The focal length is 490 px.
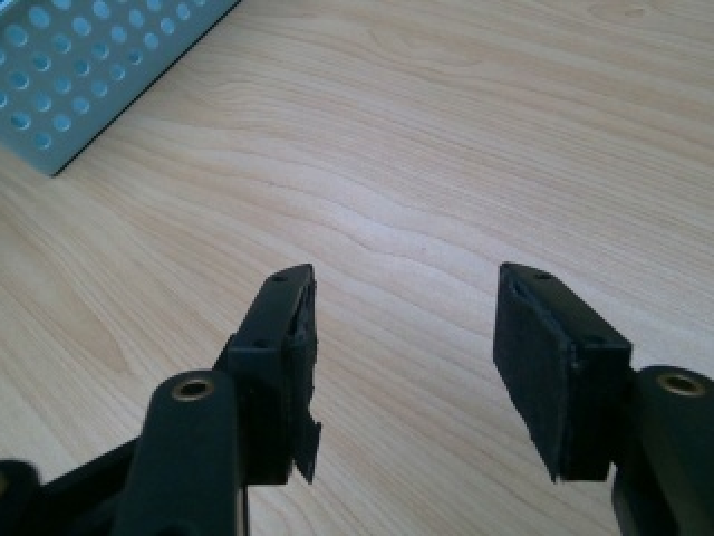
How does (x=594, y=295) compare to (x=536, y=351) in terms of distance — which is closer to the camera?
(x=536, y=351)

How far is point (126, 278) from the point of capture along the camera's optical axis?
24.5 centimetres

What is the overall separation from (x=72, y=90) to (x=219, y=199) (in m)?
0.116

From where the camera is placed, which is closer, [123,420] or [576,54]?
[123,420]

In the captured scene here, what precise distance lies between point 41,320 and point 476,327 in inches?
8.37

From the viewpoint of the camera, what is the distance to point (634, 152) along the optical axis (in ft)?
0.705

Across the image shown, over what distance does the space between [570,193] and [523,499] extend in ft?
0.420

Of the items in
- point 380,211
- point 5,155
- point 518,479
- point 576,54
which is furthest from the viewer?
point 5,155

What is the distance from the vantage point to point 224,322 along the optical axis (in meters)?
0.220

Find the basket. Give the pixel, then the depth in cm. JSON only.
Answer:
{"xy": [61, 68], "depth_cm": 27.1}

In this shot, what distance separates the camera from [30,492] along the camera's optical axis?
5.5 centimetres

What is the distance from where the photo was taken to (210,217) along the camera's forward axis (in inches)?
9.94

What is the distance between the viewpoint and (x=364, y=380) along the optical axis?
7.57 inches

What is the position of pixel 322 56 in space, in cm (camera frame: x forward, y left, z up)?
(29.7, 2.1, 12.9)

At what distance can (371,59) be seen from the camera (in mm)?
286

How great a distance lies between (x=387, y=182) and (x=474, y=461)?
0.133m

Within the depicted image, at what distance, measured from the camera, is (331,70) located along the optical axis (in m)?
0.288

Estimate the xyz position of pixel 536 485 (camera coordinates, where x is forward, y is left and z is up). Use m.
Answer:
(0.161, -0.060, -0.073)
